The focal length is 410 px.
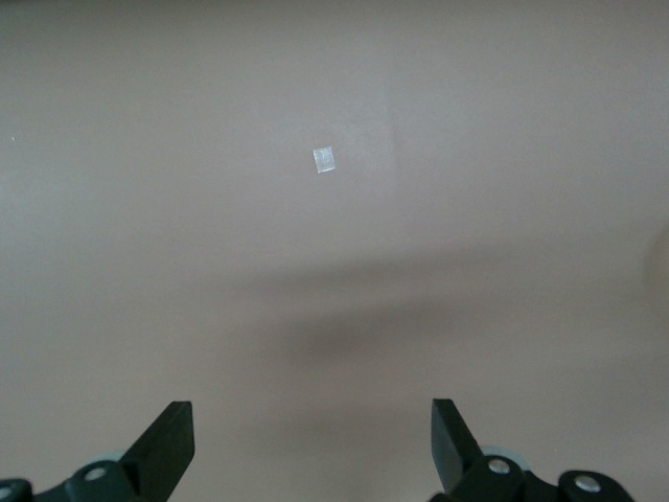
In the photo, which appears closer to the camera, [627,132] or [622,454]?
[627,132]

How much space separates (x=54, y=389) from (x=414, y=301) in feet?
1.801

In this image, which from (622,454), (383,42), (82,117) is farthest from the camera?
(622,454)

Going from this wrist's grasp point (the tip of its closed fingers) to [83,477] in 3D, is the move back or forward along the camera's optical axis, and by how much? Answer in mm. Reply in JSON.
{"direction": "back", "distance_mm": 62}

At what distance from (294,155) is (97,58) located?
0.939 ft

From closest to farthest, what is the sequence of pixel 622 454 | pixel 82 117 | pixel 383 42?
1. pixel 383 42
2. pixel 82 117
3. pixel 622 454

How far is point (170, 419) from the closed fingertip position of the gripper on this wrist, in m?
0.055

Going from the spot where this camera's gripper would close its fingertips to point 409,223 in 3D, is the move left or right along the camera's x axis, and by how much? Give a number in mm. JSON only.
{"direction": "right", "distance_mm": 105}

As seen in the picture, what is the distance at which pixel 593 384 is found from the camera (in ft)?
1.835

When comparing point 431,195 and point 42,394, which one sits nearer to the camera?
point 431,195

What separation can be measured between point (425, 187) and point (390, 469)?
41.0 centimetres

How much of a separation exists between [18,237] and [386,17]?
58.3 cm

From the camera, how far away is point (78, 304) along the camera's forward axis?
57.9 cm

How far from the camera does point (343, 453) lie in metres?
0.594

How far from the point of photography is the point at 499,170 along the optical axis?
522 mm

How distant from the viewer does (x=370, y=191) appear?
0.534 m

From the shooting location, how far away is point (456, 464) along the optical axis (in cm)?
11.7

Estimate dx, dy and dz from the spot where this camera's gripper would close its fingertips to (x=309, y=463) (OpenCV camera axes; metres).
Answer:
(-0.031, 0.248, 0.436)

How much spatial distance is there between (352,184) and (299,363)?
0.261m

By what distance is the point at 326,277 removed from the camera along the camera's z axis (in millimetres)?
555

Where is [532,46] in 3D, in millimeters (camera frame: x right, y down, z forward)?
(241, -258, 496)

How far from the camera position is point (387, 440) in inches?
23.15

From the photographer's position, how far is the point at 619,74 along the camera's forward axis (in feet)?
1.626

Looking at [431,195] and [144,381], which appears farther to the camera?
[144,381]

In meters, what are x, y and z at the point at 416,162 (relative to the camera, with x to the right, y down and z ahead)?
(0.102, -0.121, 0.525)

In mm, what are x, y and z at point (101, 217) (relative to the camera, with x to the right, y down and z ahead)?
(-327, -53, 558)

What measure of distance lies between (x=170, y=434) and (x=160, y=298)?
483 millimetres
